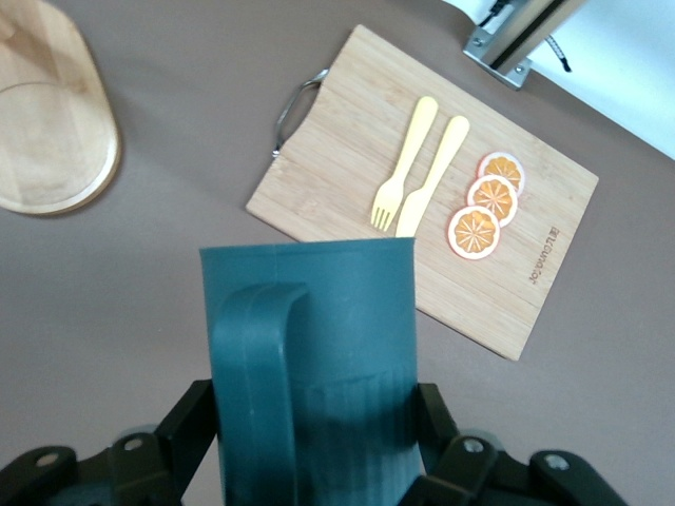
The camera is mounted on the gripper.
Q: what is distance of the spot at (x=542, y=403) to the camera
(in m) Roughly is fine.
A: 0.45m.
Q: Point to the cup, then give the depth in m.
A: (x=338, y=316), 0.11m
